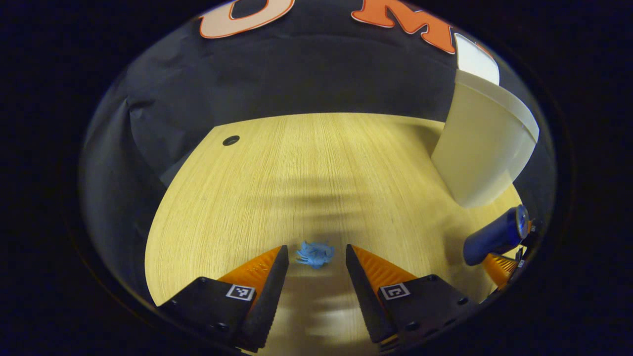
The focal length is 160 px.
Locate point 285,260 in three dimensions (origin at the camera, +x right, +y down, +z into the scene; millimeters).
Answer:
(-29, 84, 128)

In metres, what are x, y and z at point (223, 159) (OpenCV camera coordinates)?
(-0.225, -0.061, 0.333)

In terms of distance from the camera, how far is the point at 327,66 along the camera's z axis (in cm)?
32.5

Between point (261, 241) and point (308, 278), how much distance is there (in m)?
0.089

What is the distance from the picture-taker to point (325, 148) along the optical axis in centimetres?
34.0

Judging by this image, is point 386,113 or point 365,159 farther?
point 386,113

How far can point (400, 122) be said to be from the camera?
43.1 cm

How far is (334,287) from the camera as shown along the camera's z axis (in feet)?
0.511

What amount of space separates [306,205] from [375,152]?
205mm

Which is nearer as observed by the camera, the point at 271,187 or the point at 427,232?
the point at 427,232

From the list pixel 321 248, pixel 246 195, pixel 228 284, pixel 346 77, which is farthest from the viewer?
pixel 346 77

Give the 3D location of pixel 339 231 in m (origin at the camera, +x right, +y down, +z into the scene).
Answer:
(0.032, 0.081, 0.212)

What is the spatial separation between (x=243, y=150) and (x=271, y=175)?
134 mm

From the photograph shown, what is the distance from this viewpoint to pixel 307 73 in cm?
34.6

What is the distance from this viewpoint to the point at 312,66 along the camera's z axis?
0.326 meters

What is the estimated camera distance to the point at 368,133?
14.93 inches

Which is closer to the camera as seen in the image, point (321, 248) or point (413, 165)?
point (321, 248)

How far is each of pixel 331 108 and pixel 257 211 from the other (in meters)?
0.410

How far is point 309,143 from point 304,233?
232mm

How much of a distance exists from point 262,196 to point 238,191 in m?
0.054

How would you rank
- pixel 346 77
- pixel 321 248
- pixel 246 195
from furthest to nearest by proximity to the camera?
pixel 346 77
pixel 246 195
pixel 321 248

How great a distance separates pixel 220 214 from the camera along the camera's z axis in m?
0.234

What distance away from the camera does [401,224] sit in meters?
0.211
